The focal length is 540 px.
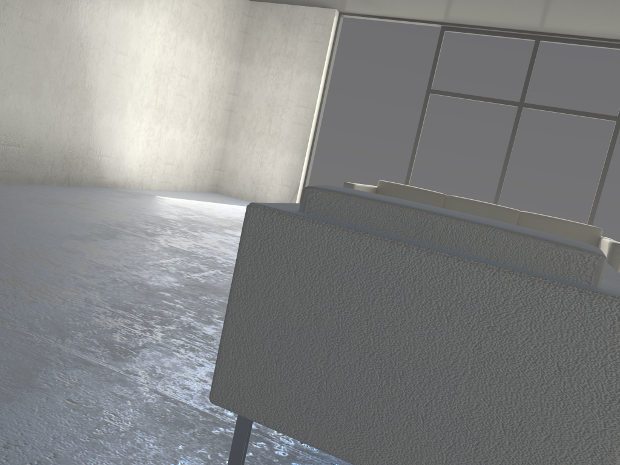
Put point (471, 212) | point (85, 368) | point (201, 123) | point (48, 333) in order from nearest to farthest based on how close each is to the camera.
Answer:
point (85, 368), point (48, 333), point (471, 212), point (201, 123)

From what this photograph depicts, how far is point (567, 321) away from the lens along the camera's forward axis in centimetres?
86

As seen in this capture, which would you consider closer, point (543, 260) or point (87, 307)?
point (543, 260)

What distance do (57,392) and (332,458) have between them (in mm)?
712

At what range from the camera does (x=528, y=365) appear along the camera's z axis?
888 mm

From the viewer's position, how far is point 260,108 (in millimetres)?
6860

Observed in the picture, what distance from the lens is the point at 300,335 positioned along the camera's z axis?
1048mm

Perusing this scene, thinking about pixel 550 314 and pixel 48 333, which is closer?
pixel 550 314

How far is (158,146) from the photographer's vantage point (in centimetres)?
595

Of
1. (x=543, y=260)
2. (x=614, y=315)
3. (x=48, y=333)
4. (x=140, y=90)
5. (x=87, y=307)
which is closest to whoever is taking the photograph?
(x=614, y=315)

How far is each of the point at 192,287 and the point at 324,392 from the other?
161 centimetres

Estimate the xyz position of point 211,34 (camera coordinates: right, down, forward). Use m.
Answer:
(-1.16, -2.33, 6.30)

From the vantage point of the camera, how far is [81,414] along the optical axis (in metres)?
1.28

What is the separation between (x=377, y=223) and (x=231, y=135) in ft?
20.5

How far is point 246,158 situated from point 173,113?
4.05 feet

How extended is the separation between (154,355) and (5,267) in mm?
986

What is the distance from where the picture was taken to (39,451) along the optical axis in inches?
43.8

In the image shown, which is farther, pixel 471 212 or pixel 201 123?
pixel 201 123

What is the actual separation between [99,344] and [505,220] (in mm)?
3250

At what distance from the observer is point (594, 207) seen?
5.58 m

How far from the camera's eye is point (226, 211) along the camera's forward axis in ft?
18.3

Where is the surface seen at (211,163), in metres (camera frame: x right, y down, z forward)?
(-1.27, -0.89, 6.96)

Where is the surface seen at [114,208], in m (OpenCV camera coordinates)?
(-1.55, -0.19, 4.26)
